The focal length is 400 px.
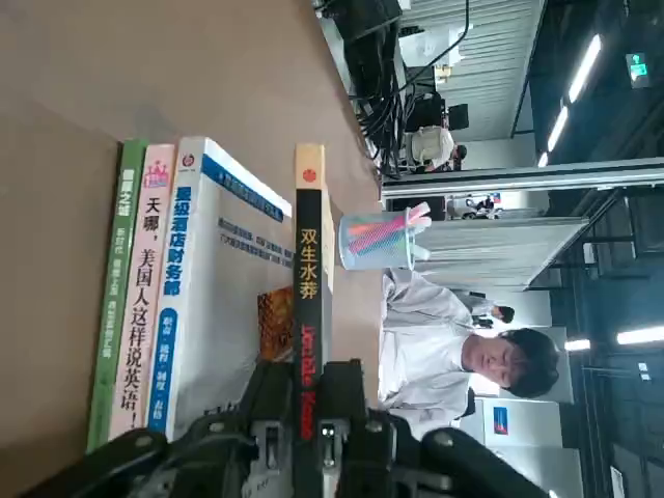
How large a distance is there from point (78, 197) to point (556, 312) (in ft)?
23.536

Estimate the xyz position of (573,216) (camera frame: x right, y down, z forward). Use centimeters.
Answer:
(287.9, -44.8, 481.9)

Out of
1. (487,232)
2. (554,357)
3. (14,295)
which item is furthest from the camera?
(487,232)

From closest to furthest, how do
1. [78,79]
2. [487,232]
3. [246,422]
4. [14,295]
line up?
[246,422], [14,295], [78,79], [487,232]

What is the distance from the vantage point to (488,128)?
6292 millimetres

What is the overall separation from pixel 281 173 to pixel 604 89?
5234 mm

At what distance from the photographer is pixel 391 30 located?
70.1cm

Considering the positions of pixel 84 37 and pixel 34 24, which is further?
pixel 84 37

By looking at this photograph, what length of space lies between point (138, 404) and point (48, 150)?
0.109 metres

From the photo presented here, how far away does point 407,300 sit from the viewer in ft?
4.353

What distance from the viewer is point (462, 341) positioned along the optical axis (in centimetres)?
133.5

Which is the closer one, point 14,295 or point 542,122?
point 14,295

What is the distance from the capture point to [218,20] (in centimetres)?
28.2

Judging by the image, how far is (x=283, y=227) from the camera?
0.269 meters

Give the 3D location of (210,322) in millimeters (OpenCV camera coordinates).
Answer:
(-58, 32, 186)

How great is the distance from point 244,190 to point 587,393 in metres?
6.644

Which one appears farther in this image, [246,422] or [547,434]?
[547,434]

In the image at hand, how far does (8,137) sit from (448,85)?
654.6cm

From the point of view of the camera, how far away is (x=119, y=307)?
0.178 m

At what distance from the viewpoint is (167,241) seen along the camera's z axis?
17.8cm

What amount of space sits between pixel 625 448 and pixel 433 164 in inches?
163.05

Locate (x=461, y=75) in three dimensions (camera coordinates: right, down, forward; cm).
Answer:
(181.7, -257.2, 575.6)

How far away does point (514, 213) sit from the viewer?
5.631m
